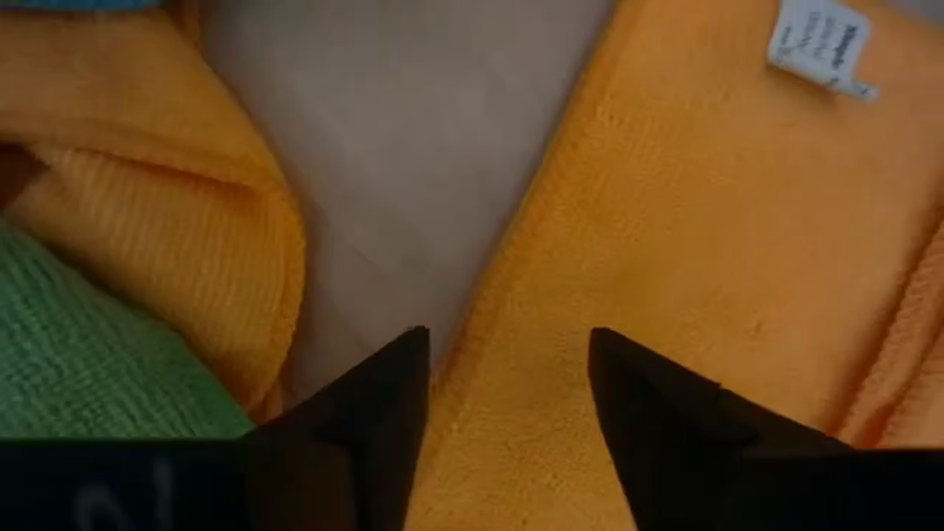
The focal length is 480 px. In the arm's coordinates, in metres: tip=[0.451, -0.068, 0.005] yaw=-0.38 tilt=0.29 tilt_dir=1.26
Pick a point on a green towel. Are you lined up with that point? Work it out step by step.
Green towel: pixel (103, 375)
Spot straight below the gripper: (518, 349)
Offset right in the image ≈ -0.077 m
Offset up in the image ≈ 0.002 m
Image right, in the arm's axes = (cos(yaw), sin(yaw)) = (cos(-0.38), sin(-0.38)) = (0.929, -0.371)
Image up, in the arm's axes = (-sin(yaw), cos(yaw)) = (0.371, 0.929)
Move = offset right × image right + offset up × image up = -0.077 × (0.929, -0.371) + 0.002 × (0.371, 0.929) = (-0.071, 0.030) m
New position = tip + move = (0.451, -0.068) + (-0.071, 0.030) = (0.380, -0.038) m
Distance to move = √((-0.071)² + 0.030²) = 0.077 m
Lined up (within 0.02 m)? 0.077 ≥ 0.02, so no
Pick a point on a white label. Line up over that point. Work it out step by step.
White label: pixel (820, 31)
Spot straight below the gripper: (518, 349)
Offset right in the image ≈ 0.068 m
Offset up in the image ≈ 0.072 m
Image right, in the arm's axes = (cos(yaw), sin(yaw)) = (cos(-0.38), sin(-0.38)) = (0.929, -0.371)
Image up, in the arm's axes = (-sin(yaw), cos(yaw)) = (0.371, 0.929)
Move = offset right × image right + offset up × image up = 0.068 × (0.929, -0.371) + 0.072 × (0.371, 0.929) = (0.090, 0.042) m
New position = tip + move = (0.451, -0.068) + (0.090, 0.042) = (0.541, -0.026) m
Distance to move = √(0.090² + 0.042²) = 0.099 m
Lined up to begin with (within 0.02 m)? 0.099 ≥ 0.02, so no
